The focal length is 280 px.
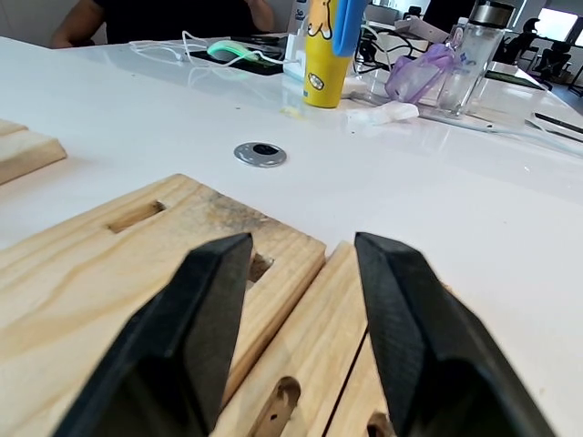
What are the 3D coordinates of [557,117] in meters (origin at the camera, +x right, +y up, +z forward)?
(0.669, 0.291, 0.693)

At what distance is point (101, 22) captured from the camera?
32.81 inches

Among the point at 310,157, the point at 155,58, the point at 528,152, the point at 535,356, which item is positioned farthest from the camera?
the point at 155,58

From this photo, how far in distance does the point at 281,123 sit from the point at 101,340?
1.170 ft

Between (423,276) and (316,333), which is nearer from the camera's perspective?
(423,276)

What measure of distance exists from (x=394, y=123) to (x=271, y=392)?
48.1 cm

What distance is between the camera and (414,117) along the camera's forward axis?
51.9cm

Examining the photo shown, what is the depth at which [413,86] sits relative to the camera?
52.1cm

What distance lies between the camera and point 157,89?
1.440ft

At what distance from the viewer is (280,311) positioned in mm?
138

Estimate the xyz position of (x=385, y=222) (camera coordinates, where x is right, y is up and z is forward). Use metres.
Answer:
(0.080, 0.008, 0.242)

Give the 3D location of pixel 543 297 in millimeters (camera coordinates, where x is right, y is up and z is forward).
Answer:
(176, -46, 195)

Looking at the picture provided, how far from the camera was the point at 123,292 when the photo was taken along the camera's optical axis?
0.428 ft

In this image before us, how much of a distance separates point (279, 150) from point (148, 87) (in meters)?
0.280

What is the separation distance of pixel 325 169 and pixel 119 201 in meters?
0.200

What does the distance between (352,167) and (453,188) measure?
113 millimetres

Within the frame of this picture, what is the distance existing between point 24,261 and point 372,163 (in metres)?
0.318

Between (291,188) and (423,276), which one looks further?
(291,188)

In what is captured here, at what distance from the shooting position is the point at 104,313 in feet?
0.398

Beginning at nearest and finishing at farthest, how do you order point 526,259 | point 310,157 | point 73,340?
point 73,340 → point 526,259 → point 310,157

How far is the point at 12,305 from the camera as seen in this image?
117mm

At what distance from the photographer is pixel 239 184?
26.0cm
